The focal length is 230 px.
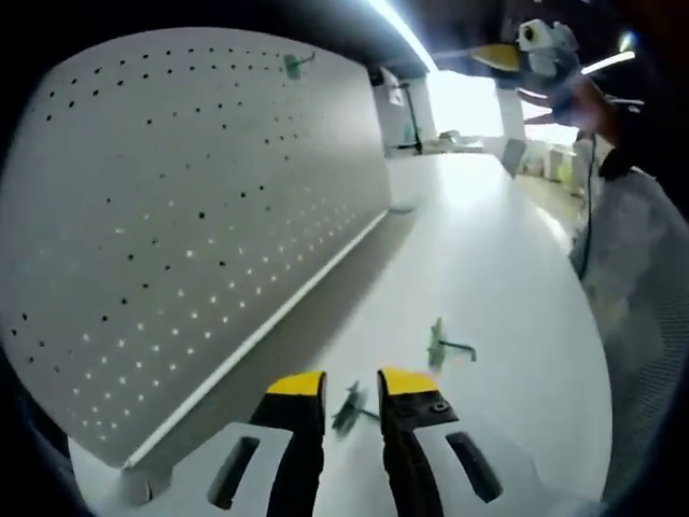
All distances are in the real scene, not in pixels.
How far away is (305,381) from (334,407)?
91 mm

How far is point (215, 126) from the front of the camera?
165 mm

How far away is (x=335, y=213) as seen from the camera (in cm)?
35.5

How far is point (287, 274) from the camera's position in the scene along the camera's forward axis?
27.9 centimetres

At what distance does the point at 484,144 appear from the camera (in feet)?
12.767

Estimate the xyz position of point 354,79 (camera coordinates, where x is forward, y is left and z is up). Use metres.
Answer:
(0.354, -0.014, 0.374)

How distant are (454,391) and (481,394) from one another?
0.076ft

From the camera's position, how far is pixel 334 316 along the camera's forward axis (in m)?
0.258

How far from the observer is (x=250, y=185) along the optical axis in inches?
8.51

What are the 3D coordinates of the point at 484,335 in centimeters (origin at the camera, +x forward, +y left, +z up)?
(18.3, -13.1, -6.9)

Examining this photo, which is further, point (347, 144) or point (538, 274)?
point (347, 144)

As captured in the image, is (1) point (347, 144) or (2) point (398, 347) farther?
(1) point (347, 144)

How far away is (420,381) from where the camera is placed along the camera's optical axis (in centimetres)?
8.8

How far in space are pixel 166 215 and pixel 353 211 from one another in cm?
30.9

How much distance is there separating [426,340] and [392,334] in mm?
35

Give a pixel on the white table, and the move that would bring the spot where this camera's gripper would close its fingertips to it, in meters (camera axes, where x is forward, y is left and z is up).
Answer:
(507, 280), offset (0.113, -0.203, 0.029)

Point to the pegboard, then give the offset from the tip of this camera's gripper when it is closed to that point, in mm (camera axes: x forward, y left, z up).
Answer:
(193, 217), offset (42, 134, 92)

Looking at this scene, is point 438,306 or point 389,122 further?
point 389,122

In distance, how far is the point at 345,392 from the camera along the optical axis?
0.169 m
